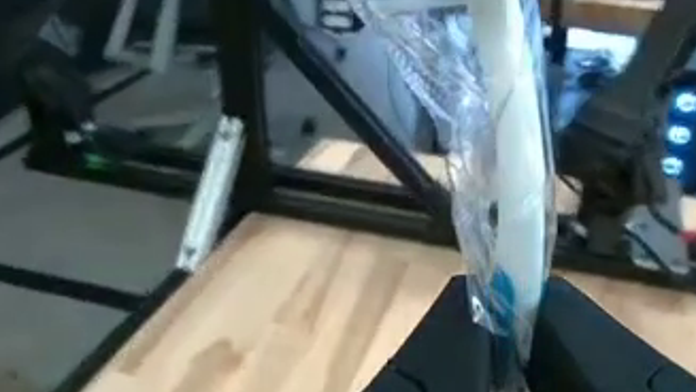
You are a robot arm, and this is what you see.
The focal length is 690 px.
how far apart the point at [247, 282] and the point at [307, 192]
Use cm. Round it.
14 cm.
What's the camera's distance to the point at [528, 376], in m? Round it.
0.09 m.
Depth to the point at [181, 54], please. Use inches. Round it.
90 in.
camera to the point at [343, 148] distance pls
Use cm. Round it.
86 cm.
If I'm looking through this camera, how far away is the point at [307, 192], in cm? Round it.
76 cm.
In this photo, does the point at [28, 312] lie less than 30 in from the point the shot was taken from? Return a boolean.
False
